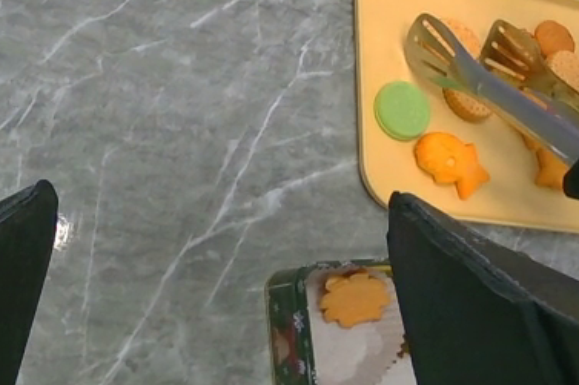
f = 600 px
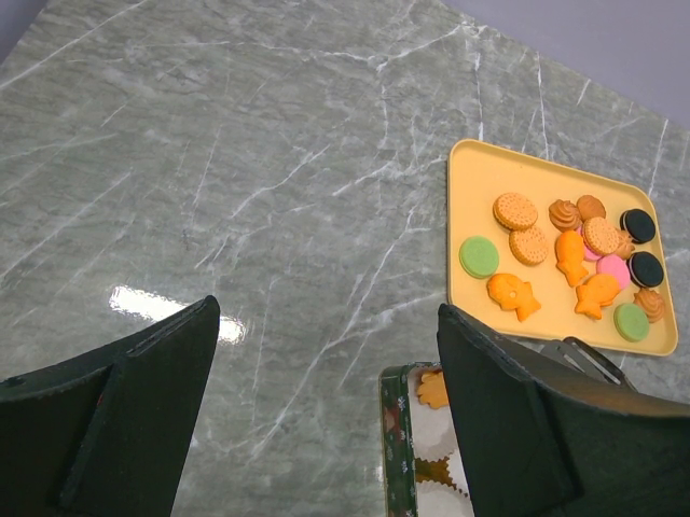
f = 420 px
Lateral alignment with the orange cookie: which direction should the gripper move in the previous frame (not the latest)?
right
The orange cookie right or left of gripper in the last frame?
right
